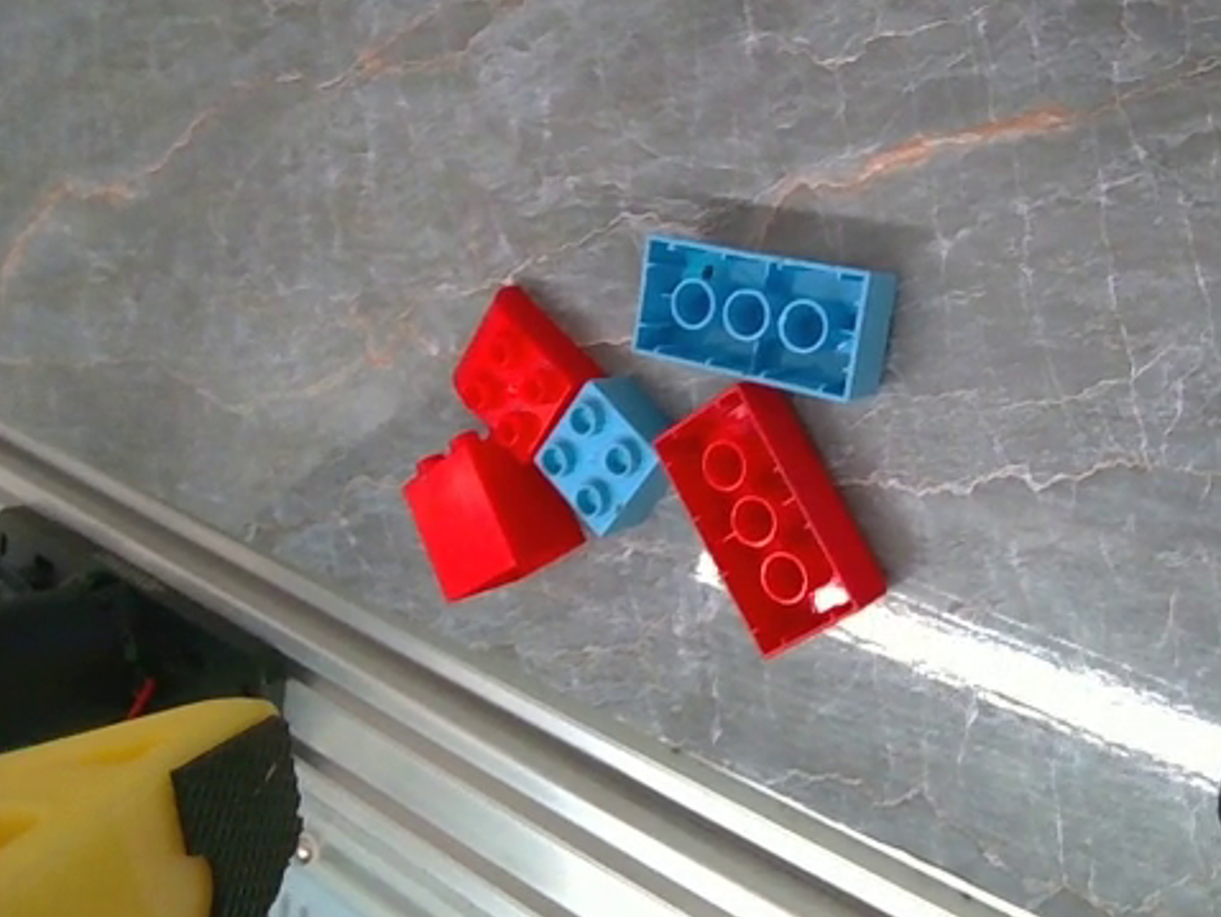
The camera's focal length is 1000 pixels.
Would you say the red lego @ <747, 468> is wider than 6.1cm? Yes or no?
No

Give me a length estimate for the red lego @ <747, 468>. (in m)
0.063m

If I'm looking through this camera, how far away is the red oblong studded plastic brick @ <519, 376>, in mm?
292mm

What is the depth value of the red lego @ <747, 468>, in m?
0.252m

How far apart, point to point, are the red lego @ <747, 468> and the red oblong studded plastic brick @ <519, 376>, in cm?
8.1cm

